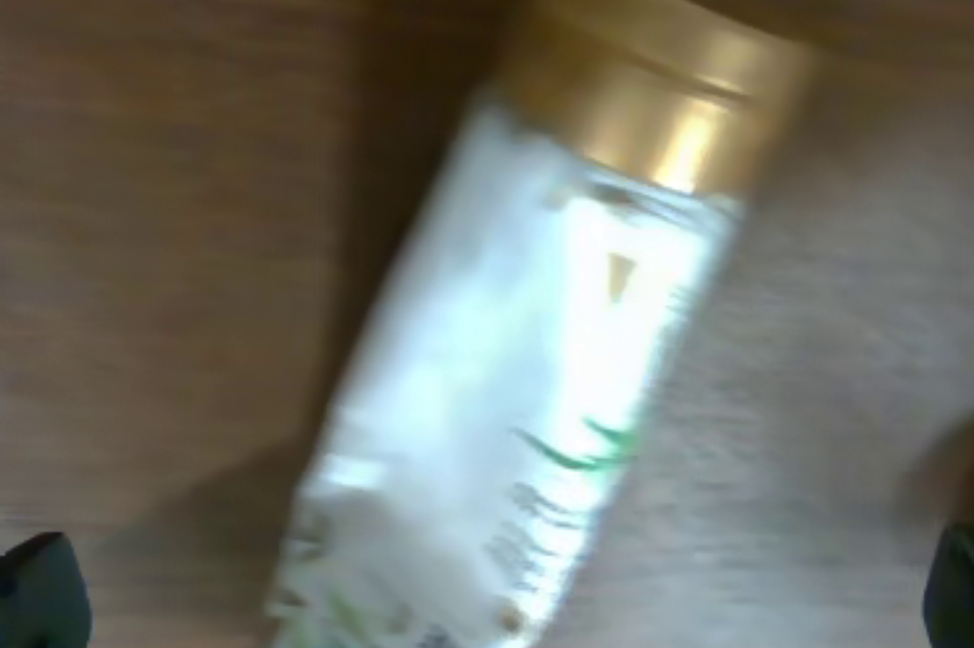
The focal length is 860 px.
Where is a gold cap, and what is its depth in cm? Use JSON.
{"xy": [654, 72], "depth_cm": 12.2}
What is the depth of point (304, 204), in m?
0.173
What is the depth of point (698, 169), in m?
0.130
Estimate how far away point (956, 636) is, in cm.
9.0
